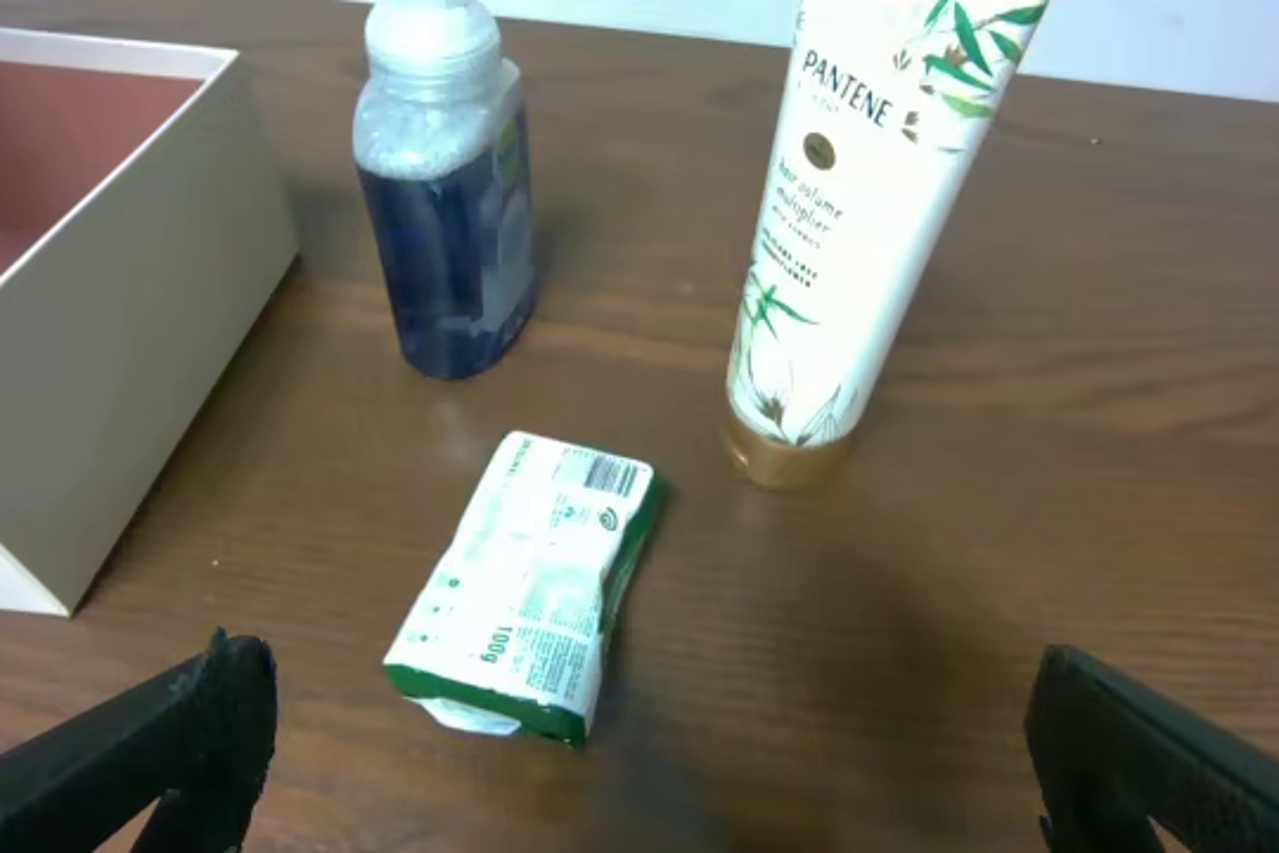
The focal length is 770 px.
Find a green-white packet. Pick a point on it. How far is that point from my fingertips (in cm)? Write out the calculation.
Where the fingertips would meet: pixel (645, 705), depth ≈ 9.5 cm
Green-white packet: pixel (498, 650), depth ≈ 19.7 cm
Forward = object depth - fingertip depth = 19.7 - 9.5 = 10.2 cm
Right of the fingertips ≈ -3.8 cm
Down from the fingertips ≈ 2.3 cm
Straight-line distance = sqrt(forward^2 + right^2 + down^2) = sqrt(10.2^2 + (-3.8)^2 + 2.3^2) = 11.1 cm
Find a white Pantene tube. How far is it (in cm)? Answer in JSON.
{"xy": [903, 62], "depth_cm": 16.5}
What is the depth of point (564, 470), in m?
0.238
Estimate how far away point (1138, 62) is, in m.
0.528
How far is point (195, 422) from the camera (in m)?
0.282
